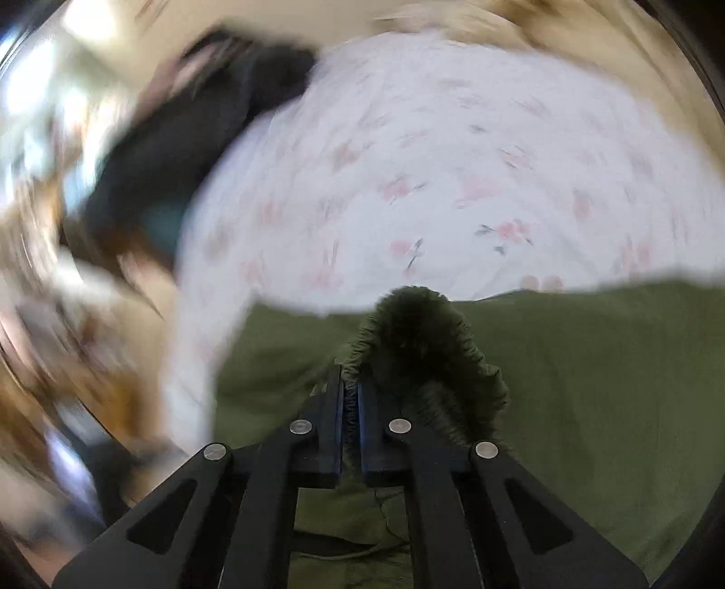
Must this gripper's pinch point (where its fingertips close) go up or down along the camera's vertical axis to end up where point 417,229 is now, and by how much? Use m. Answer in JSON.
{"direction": "up", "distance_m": 0.107}

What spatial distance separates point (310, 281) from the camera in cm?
28.9

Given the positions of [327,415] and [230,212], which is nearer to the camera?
[327,415]

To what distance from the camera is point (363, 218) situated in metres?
0.294

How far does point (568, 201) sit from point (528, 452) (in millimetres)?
219

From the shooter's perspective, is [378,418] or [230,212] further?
[230,212]

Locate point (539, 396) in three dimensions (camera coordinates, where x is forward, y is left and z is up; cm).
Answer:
(13.3, -11.1, -5.6)

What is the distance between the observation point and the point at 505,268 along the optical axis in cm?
20.3

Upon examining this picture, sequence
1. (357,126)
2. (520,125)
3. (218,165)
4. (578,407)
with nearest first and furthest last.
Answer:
(578,407), (520,125), (357,126), (218,165)

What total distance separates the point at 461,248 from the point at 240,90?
2.189 ft

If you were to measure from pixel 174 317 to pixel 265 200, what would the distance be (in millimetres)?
229

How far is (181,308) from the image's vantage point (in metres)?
0.370

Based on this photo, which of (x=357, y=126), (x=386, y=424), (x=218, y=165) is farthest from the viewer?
(x=218, y=165)

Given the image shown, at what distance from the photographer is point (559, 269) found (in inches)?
7.06

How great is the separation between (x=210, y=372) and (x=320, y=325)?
0.161 metres

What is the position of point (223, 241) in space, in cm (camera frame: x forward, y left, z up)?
(38.9, 19.6, 9.3)

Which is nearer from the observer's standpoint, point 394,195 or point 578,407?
point 578,407

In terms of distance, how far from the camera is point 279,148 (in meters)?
0.462

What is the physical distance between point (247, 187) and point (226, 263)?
149mm

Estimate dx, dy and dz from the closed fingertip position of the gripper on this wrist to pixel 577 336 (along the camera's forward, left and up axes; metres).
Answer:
(0.008, -0.144, 0.014)

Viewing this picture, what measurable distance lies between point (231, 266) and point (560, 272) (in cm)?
38.0

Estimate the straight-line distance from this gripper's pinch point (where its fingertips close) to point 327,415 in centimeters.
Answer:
4.5

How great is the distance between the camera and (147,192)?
0.329 m

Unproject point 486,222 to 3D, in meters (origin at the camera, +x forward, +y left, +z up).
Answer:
(0.228, -0.123, 0.073)

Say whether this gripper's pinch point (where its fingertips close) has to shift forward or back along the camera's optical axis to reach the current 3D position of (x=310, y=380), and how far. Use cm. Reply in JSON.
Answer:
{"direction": "forward", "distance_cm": 7.1}

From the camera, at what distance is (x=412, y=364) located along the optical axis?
0.141 m

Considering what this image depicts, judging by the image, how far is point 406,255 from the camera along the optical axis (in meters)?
0.253
